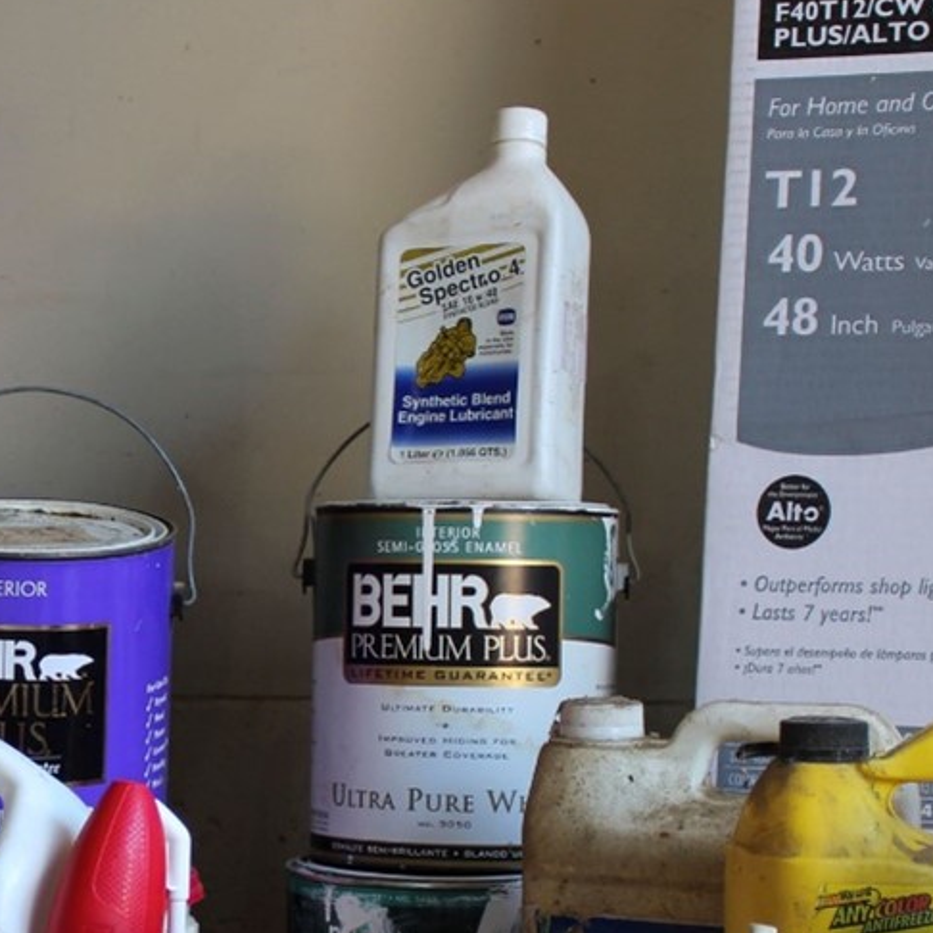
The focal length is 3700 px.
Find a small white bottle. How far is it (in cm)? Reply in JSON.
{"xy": [486, 334], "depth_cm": 201.7}
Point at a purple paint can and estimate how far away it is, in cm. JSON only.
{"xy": [22, 645], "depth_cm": 191.8}
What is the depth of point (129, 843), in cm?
167.0
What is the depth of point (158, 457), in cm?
234.6
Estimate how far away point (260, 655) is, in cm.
231.0
